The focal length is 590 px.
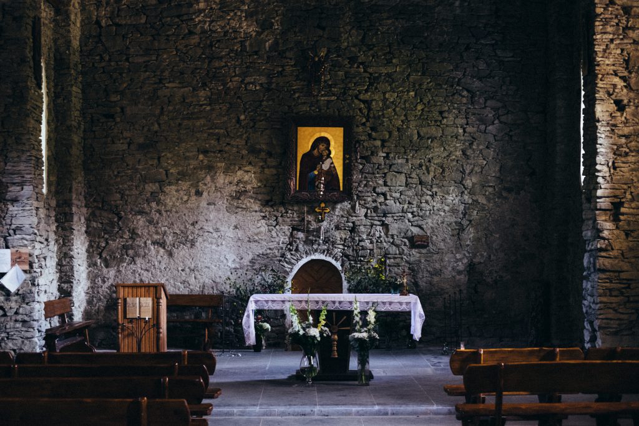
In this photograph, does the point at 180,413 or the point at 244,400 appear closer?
the point at 180,413

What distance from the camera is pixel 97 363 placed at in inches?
169

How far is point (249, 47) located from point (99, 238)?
3.73 m

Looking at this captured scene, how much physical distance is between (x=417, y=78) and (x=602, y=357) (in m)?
5.80

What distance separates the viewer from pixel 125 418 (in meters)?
2.77

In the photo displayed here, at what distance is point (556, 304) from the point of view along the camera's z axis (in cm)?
864

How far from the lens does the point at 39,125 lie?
8.05 m

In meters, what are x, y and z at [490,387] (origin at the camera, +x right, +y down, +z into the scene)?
(1.04, 1.06, 3.59)

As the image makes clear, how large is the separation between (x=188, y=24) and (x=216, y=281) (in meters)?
3.99

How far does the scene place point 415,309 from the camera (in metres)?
7.18

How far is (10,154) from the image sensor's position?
25.6 ft

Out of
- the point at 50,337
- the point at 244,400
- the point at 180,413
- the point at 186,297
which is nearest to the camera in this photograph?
the point at 180,413

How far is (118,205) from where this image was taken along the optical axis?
29.6 ft

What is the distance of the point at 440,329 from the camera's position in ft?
29.2

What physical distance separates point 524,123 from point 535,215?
1.43m

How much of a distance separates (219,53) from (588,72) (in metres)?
5.26

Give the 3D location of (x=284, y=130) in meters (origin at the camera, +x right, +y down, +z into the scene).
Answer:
(-0.53, -1.28, 9.04)

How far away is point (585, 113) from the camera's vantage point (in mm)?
7598

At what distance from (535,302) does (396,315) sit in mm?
2004

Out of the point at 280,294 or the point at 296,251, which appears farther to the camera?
the point at 296,251

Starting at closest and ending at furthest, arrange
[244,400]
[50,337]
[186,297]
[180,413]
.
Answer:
[180,413]
[244,400]
[50,337]
[186,297]

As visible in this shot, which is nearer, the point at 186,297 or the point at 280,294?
the point at 280,294

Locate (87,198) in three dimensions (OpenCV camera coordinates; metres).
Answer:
(-3.57, -0.22, 9.04)
